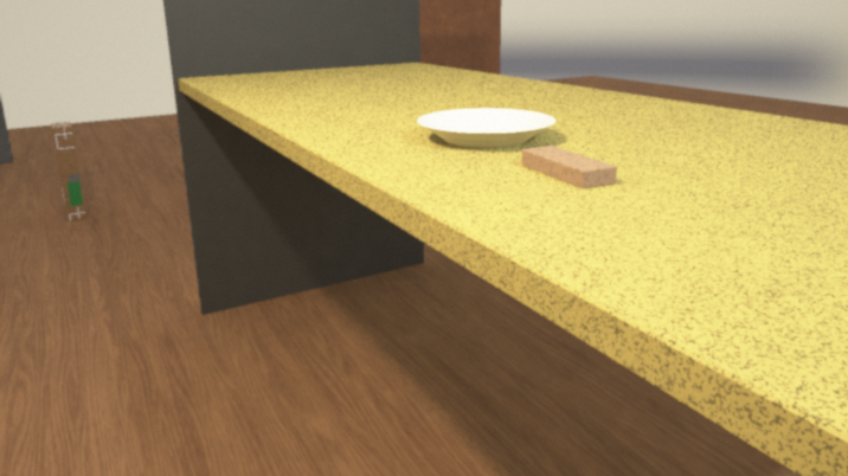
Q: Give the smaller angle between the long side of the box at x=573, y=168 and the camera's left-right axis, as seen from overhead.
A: about 66°
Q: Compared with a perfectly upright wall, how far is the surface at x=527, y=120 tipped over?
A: about 56°
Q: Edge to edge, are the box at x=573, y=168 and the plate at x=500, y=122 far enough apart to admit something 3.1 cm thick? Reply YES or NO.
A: YES
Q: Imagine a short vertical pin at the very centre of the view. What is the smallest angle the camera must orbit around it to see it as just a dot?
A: about 69°
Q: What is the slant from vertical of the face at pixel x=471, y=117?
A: about 57°
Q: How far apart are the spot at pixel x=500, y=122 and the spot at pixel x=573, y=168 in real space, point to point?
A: about 27.4 cm
